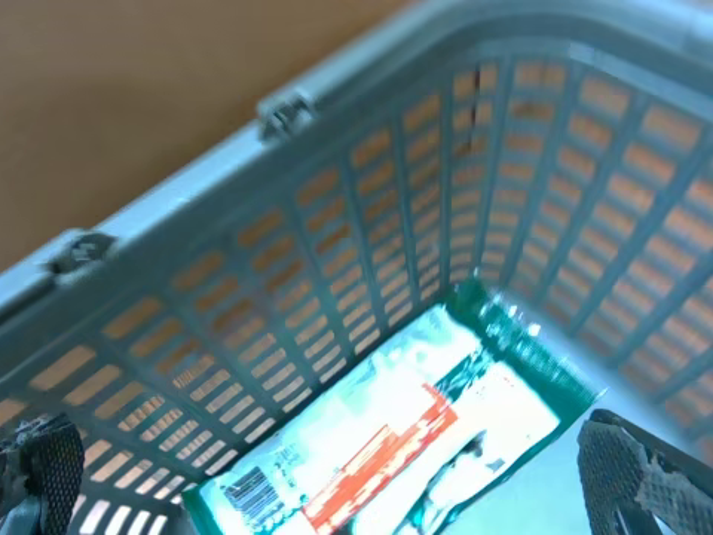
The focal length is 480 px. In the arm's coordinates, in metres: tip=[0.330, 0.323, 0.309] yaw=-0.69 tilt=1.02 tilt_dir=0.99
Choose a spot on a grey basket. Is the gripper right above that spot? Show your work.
Grey basket: at (545, 146)
Spot straight below the gripper: (400, 530)
Offset right in the picture ~ 0.105 m
Offset up in the picture ~ 0.190 m
Picture right, in the arm's axes = (cos(yaw), sin(yaw)) = (cos(-0.69), sin(-0.69)) = (0.771, -0.637)
Picture up, in the arm's axes = (-sin(yaw), cos(yaw)) = (0.637, 0.771)
Move = offset right * picture right + offset up * picture up = 0.105 * (0.771, -0.637) + 0.190 * (0.637, 0.771) = (0.202, 0.080) m
Target = tip + move = (0.330, 0.323) + (0.202, 0.080) = (0.532, 0.403) m
Distance to move = sqrt(0.202**2 + 0.080**2) = 0.217 m
Lined up (within 0.02 m)? 0.217 >= 0.02, so no
